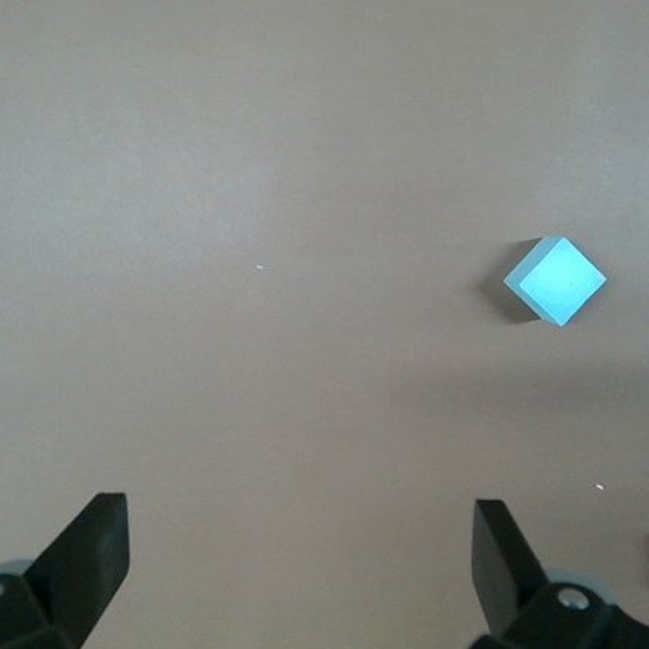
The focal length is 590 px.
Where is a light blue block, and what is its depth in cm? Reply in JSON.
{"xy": [557, 279], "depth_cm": 55.1}
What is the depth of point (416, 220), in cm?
60.5
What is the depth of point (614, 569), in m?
0.64
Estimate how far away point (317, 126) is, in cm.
59.5
